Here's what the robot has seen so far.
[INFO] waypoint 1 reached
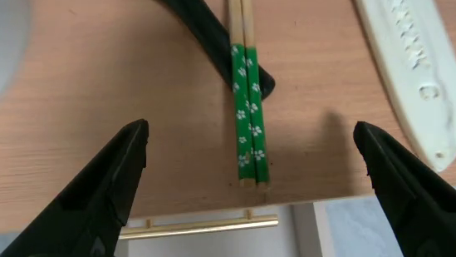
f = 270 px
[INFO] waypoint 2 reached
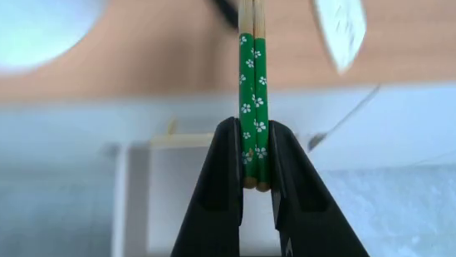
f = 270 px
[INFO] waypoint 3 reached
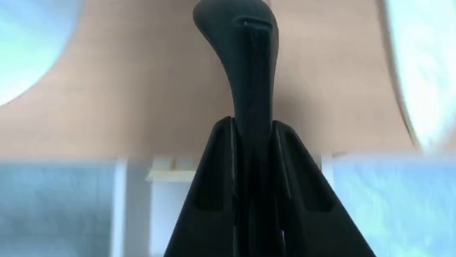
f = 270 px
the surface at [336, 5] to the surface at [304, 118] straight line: 0.100 meters
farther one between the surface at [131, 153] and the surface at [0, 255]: the surface at [0, 255]
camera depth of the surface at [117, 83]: 0.211 meters
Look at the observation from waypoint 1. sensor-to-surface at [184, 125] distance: 0.151 meters
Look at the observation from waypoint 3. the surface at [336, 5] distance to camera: 0.222 meters
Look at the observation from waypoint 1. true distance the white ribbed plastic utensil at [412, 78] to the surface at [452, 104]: 0.025 meters
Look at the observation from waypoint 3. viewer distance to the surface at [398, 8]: 0.216 meters
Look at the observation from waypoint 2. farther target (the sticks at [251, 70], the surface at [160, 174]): the surface at [160, 174]
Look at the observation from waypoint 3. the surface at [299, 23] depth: 0.221 meters
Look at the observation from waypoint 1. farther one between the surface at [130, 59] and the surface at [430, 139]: the surface at [130, 59]
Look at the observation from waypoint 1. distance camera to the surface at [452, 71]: 0.148 meters
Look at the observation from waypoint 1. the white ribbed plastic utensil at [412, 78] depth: 0.148 meters
